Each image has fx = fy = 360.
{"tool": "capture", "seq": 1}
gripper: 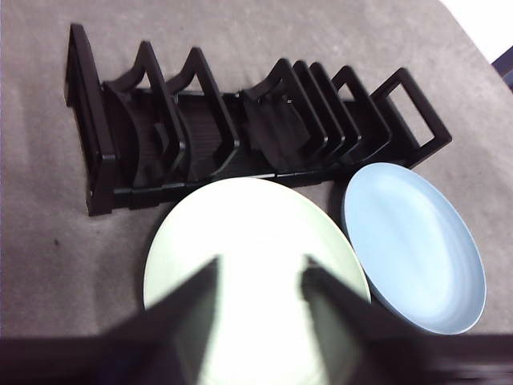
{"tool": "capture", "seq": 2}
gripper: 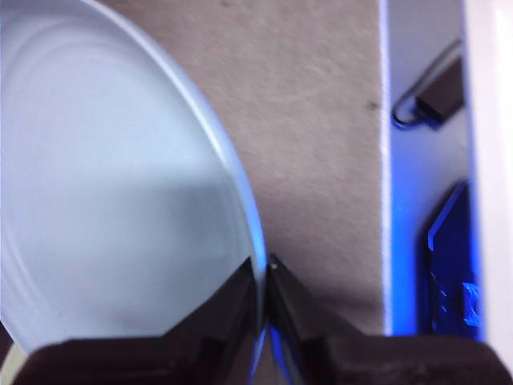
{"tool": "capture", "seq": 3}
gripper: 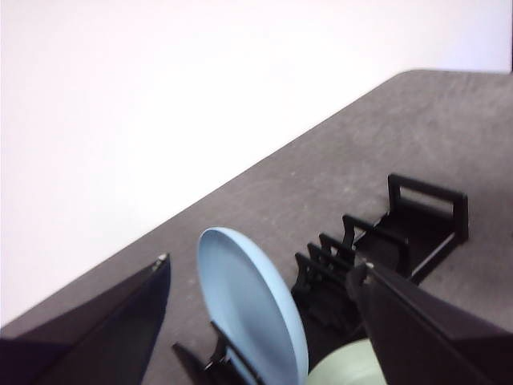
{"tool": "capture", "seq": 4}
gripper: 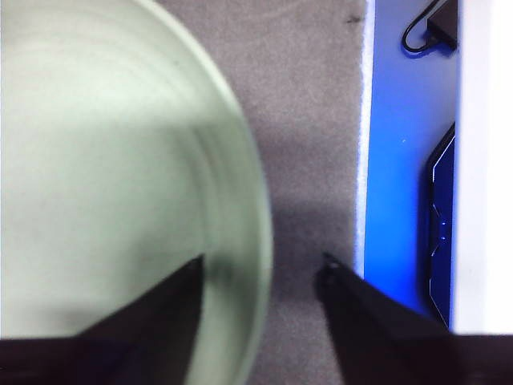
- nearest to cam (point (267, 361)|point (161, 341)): Point (161, 341)
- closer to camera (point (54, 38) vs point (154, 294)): Point (154, 294)
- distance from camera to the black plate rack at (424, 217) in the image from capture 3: 0.530 meters
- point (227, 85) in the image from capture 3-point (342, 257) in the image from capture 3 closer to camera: Point (342, 257) in the image from capture 3
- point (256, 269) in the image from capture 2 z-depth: 0.116 meters
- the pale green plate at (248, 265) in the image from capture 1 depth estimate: 0.323 meters
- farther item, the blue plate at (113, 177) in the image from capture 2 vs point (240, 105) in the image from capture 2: Point (240, 105) in the image from capture 2
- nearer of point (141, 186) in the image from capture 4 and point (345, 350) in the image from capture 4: Point (345, 350) in the image from capture 4
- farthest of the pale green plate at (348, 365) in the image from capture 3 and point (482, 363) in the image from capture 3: The pale green plate at (348, 365) in the image from capture 3
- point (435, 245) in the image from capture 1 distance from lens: 0.447 meters
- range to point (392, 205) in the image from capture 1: 0.450 meters
